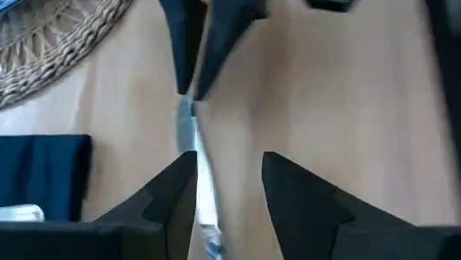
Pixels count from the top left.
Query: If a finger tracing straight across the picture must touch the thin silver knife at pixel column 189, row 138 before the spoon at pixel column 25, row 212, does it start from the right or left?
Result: Right.
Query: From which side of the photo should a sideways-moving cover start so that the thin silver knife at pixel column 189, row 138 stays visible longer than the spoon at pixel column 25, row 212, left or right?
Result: Left.
